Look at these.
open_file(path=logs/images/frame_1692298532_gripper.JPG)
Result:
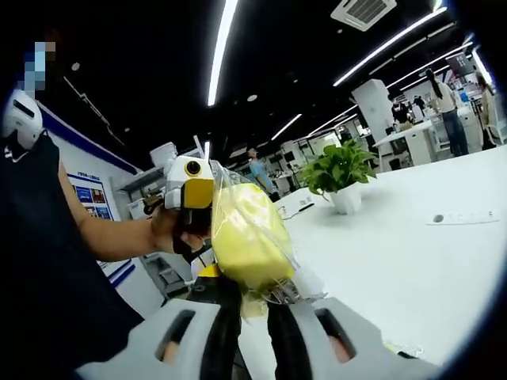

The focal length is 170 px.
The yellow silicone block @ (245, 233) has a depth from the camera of 7.9 centimeters.
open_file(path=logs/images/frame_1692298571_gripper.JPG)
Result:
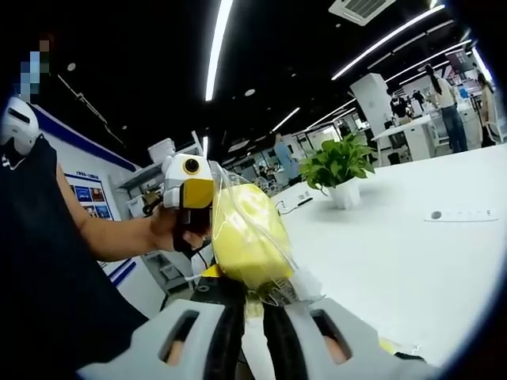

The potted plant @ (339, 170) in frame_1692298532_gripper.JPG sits 60.7 centimeters from the camera.
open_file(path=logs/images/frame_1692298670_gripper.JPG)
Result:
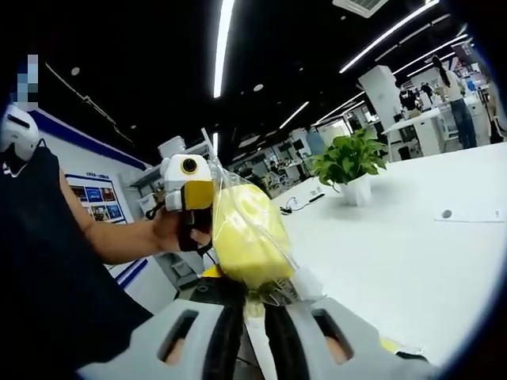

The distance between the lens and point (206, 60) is 181.0 centimeters.
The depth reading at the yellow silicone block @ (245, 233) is 7.7 centimeters.
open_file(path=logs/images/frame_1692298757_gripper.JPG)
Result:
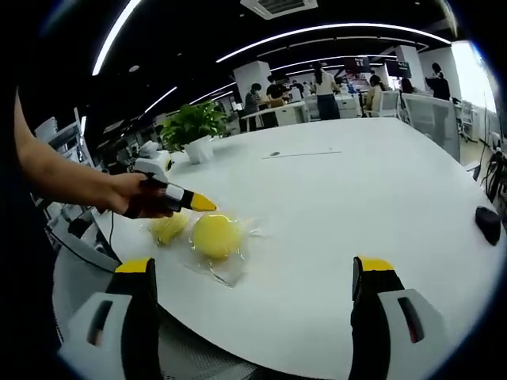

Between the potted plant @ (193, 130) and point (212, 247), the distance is 69.5 centimeters.
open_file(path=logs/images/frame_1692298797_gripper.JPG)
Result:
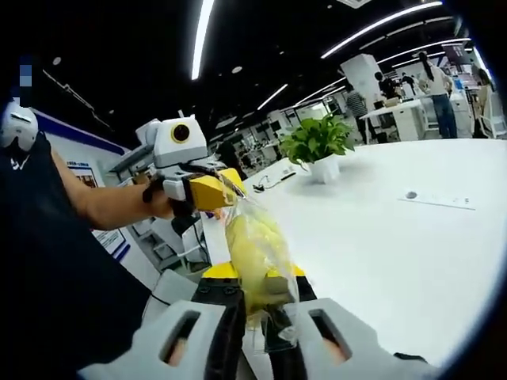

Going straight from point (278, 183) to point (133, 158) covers 221.0 centimeters.
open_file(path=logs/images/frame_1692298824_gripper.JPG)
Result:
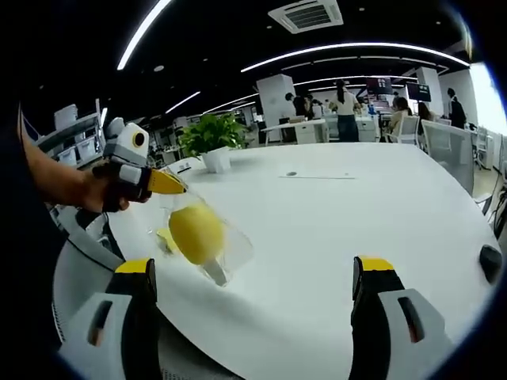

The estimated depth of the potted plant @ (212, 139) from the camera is 81.5 centimeters.
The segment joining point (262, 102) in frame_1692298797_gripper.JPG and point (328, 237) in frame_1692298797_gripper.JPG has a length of 574.8 centimeters.
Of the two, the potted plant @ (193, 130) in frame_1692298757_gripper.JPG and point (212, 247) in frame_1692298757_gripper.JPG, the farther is the potted plant @ (193, 130) in frame_1692298757_gripper.JPG.
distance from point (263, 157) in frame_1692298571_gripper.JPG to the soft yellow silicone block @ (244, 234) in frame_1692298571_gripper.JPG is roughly 556.7 centimeters
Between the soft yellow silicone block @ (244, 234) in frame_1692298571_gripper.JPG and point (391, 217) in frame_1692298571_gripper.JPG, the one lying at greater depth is point (391, 217) in frame_1692298571_gripper.JPG.
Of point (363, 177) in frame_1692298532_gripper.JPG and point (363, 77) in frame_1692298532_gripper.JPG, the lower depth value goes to point (363, 177) in frame_1692298532_gripper.JPG.
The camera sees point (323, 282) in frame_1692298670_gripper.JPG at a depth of 36.7 centimeters.
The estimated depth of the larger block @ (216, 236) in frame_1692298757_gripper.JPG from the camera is 25.6 centimeters.
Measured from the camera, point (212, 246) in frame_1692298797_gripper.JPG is 70.9 centimeters away.
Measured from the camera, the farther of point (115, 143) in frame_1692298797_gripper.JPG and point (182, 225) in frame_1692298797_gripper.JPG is point (115, 143) in frame_1692298797_gripper.JPG.
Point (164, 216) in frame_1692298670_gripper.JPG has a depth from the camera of 21.6 centimeters.
